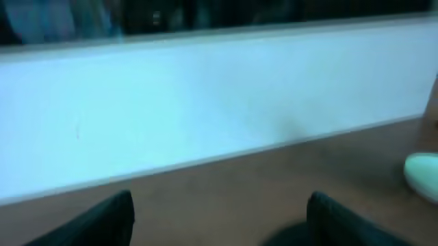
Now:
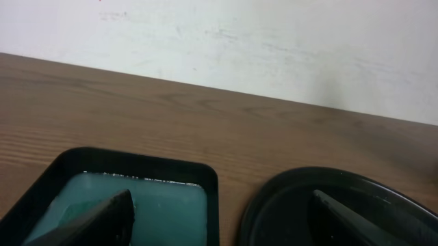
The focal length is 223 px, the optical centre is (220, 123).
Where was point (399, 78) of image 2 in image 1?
[345, 101]
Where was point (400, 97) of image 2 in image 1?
[353, 114]
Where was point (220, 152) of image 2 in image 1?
[213, 235]
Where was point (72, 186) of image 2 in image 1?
out of view
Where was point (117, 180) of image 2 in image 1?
out of view
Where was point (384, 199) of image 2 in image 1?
hidden
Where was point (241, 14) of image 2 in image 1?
[198, 101]
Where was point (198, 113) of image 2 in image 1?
[188, 197]
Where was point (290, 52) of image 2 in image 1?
[248, 114]
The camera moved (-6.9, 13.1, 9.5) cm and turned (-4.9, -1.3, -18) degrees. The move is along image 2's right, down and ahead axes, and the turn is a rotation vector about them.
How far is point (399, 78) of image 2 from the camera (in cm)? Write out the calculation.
In image 1: (345, 101)
Lens distortion: small
Corrected for the turn = (345, 101) rotated by (4.9, 1.3, 18) degrees = (356, 123)
Parallax in y = 123 − 78 = 45 px
Pixels from centre = 123 − 123 = 0 px
Depth = (focal length × move down − pixels from centre × move ahead) ÷ parallax = (223 × 13.1 − 0 × 9.5) ÷ 45 = (2921.3 − 0) ÷ 45 = 2921.3 ÷ 45 = 64.9 cm
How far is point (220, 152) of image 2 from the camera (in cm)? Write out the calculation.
In image 1: (213, 235)
Lens distortion: small
Corrected for the turn = (213, 235) rotated by (4.9, 1.3, 18) degrees = (188, 206)
Parallax in y = 206 − 152 = 54 px
Pixels from centre = 206 − 123 = 83 px
Depth = (focal length × move down − pixels from centre × move ahead) ÷ parallax = (223 × 13.1 − 83 × 9.5) ÷ 54 = (2921.3 − 788.5) ÷ 54 = 2132.8 ÷ 54 = 39.5 cm
